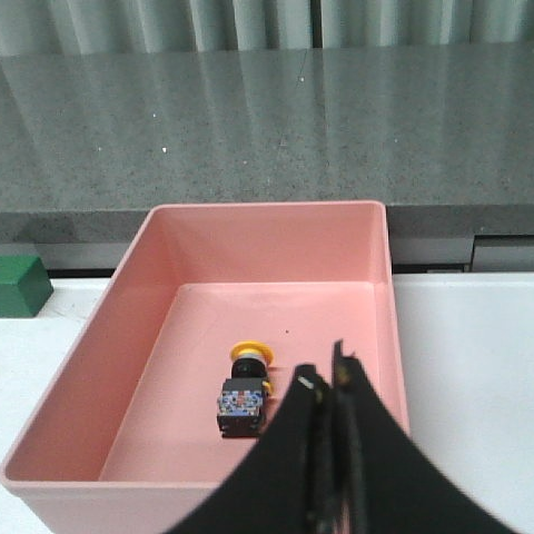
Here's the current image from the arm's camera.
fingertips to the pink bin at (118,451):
left 16.4 centimetres, down 22.9 centimetres, forward 25.7 centimetres
